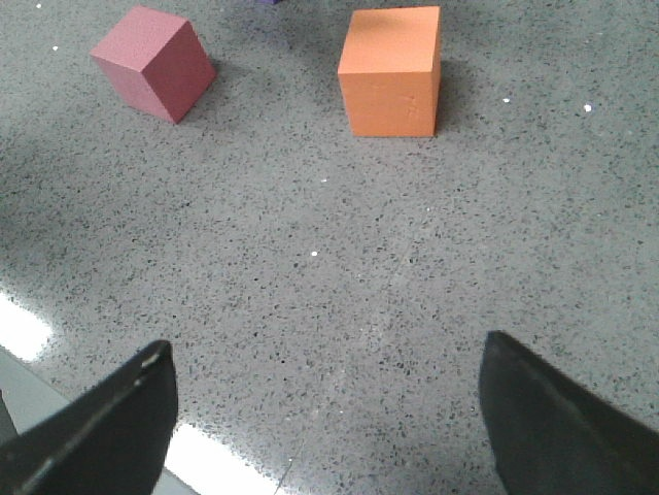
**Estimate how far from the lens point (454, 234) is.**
Measured from the camera, point (454, 234) is 32.5 centimeters away.

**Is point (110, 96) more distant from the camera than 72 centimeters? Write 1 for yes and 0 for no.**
0

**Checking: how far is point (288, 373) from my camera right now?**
The distance between the lens and point (288, 373) is 30.3 centimeters.

